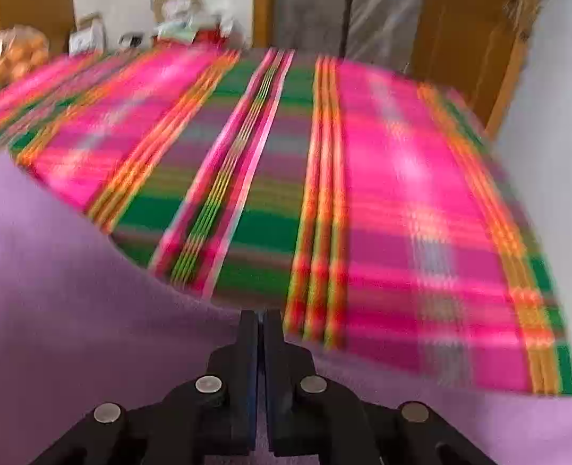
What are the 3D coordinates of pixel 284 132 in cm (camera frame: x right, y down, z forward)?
(-0.1, -8.8, 27.9)

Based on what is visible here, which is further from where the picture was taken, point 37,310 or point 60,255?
point 60,255

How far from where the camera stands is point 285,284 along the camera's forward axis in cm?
16.9

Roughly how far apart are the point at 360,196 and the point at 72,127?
284 millimetres

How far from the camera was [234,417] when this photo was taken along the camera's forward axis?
0.209 ft

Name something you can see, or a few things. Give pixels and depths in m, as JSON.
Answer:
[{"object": "garment", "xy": [25, 313], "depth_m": 0.119}, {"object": "plaid cloth", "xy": [397, 206], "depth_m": 0.222}]

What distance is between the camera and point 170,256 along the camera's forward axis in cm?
17.4

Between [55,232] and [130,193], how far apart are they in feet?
0.212

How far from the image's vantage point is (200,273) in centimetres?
16.9

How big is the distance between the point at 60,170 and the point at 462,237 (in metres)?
0.317

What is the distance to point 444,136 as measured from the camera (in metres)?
0.315

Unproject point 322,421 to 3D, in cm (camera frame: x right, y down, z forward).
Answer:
(0.9, 4.2, 6.4)

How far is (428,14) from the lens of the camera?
123.4 cm

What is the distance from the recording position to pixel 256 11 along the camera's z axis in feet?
4.021

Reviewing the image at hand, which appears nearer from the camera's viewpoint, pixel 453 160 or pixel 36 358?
pixel 36 358

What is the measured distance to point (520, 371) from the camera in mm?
137

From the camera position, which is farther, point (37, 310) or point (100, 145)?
point (100, 145)

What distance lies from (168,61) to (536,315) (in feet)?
1.707
